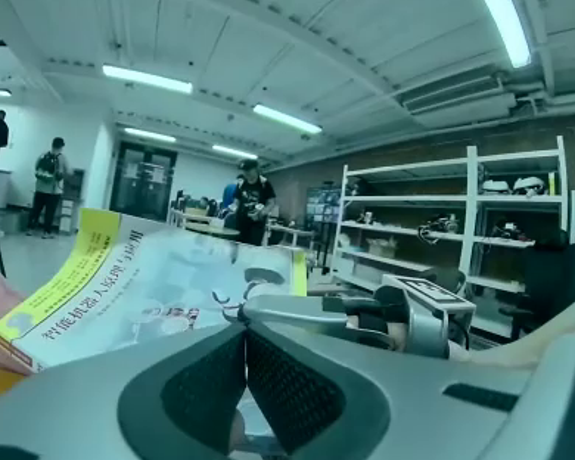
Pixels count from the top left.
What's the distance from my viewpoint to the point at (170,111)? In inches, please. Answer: Its depth is about 152.0 in.
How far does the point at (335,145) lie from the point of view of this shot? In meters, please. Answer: The camera is 4.785 m from the point at (335,145).
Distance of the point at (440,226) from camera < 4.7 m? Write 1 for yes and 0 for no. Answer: 1
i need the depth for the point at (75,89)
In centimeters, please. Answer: Somewhere near 255.9 cm.
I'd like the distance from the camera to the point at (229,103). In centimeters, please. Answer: About 345.9 cm from the camera.
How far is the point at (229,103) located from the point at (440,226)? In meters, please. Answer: My estimate is 3.698 m.
